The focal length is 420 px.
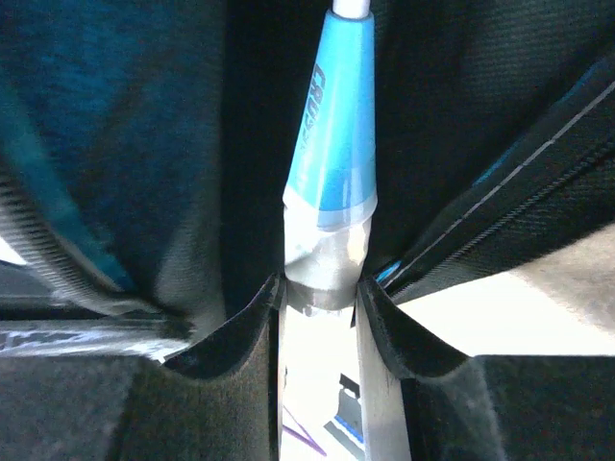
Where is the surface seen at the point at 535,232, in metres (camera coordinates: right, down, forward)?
(0.062, 0.001, 0.109)

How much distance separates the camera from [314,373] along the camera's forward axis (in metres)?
0.15

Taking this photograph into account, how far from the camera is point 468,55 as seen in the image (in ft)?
0.32

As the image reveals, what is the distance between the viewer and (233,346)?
0.08 m

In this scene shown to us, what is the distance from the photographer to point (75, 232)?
10.1cm

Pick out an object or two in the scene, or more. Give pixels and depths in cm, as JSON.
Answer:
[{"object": "light-blue racket", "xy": [332, 144], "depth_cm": 9.9}]

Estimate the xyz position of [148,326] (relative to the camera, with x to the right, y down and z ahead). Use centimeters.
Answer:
(-4.6, 2.8, 12.4)

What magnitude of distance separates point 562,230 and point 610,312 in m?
0.03

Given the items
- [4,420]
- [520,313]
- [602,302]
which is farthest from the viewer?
[520,313]

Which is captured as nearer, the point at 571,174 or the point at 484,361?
the point at 484,361

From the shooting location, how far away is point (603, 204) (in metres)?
0.09

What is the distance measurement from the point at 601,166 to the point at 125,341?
0.13 meters

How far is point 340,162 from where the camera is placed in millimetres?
102

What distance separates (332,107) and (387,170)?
0.04 metres

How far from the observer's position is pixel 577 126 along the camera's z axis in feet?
0.28

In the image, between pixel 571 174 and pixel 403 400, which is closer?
pixel 403 400

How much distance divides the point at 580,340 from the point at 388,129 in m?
0.08

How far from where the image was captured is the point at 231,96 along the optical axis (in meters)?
0.12
